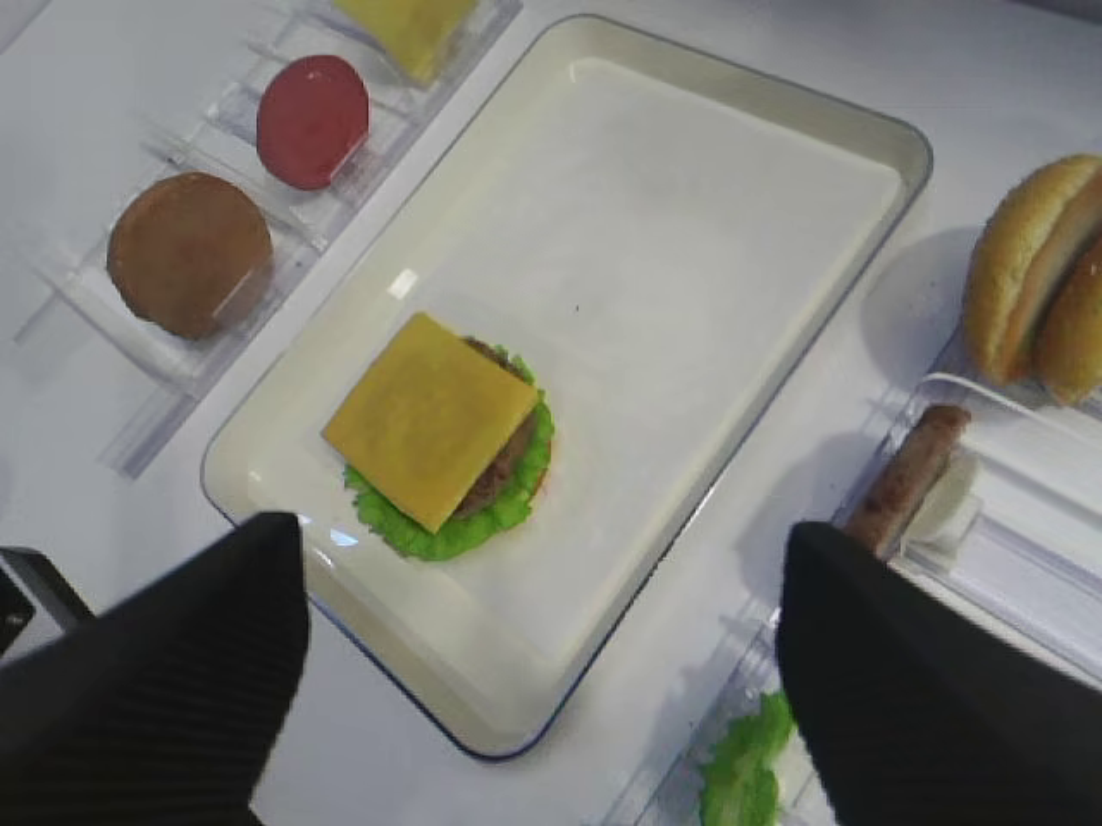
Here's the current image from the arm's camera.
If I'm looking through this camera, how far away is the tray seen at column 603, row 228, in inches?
About 19.1 inches from the camera.
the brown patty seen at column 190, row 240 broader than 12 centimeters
Nope.
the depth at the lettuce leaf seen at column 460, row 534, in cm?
That's 40.6 centimeters.
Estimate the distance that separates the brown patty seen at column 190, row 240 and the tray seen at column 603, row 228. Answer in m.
It comes to 0.237 meters.
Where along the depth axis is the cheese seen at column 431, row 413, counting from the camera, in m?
The cheese seen at column 431, row 413 sits about 0.413 meters away.
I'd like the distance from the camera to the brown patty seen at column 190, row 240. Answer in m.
I'd say 0.484 meters.
